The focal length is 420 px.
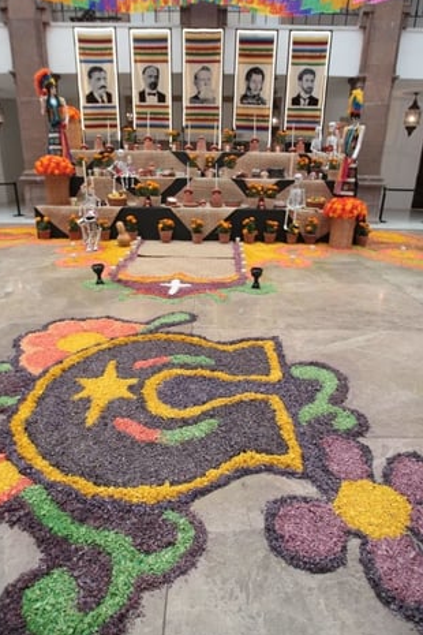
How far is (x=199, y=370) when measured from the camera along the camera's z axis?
2778 millimetres

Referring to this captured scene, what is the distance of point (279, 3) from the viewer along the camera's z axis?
26.4 ft

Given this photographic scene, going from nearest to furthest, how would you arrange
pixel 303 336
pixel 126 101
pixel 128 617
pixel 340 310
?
pixel 128 617 → pixel 303 336 → pixel 340 310 → pixel 126 101

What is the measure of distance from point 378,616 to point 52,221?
267 inches

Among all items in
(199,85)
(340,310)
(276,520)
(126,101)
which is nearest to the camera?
(276,520)

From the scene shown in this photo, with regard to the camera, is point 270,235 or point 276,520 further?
point 270,235

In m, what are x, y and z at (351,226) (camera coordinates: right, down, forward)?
(2.21, -1.46, 6.62)

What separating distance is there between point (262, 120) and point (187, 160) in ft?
8.13

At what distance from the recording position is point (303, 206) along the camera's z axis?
254 inches

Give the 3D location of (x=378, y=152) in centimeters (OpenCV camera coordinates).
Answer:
(397, -393, 986)

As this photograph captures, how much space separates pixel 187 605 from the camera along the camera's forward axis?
55.1 inches

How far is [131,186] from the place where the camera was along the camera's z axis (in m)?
7.55

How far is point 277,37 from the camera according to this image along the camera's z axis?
893 cm

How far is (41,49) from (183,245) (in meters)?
6.46

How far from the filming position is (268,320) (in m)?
3.69

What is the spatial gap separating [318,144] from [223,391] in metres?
7.76

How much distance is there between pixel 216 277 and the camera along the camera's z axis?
4838mm

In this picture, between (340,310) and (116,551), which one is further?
(340,310)

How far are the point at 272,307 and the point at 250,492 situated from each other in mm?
2321

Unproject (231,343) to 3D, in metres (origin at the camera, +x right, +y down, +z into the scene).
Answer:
(0.15, 0.19, 3.21)

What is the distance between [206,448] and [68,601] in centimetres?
88

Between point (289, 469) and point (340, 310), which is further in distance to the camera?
point (340, 310)

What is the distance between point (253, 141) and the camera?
8682 millimetres
